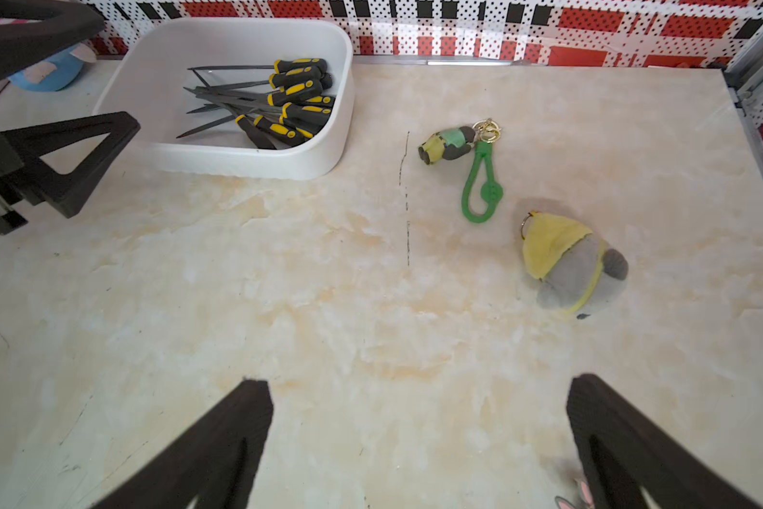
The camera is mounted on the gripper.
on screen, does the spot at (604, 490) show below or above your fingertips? below
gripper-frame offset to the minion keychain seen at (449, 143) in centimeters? 3.2 to the right / 0.4 up / 26.5 forward
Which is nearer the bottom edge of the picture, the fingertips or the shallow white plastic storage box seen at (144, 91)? the fingertips
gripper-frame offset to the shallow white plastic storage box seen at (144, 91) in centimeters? 30.9 to the left / 4.5 up / 31.9 forward
